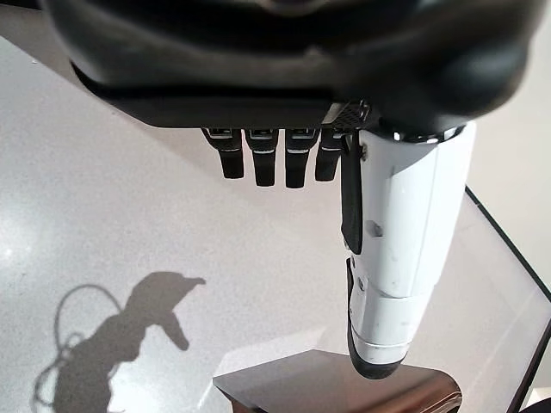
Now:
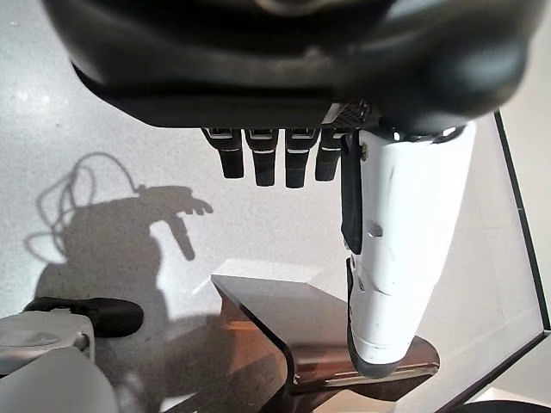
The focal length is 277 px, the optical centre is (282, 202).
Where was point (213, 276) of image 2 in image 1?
[215, 379]
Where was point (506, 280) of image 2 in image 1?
[498, 274]
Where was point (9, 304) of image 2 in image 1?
out of view
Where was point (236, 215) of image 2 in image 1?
[222, 303]
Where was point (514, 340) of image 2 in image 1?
[532, 330]
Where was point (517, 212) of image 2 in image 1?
[478, 208]
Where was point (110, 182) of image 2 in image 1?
[87, 314]
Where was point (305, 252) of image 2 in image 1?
[301, 316]
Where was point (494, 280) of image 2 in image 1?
[487, 278]
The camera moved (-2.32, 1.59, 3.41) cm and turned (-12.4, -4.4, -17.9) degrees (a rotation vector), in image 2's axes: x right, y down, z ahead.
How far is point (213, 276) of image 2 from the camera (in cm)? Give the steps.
Match in image 1: (215, 379)
Lens distortion: small
With the camera's turn undone = (215, 379) rotated by (12.4, 4.4, 17.9) degrees = (206, 280)
Parallax in x = 206 − 213 = -7 px, too small to triangulate
Depth by eye ≈ 59.6 cm
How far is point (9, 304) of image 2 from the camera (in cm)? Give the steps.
Match in image 1: out of view, so can't triangulate
Depth by eye ≈ 44.5 cm
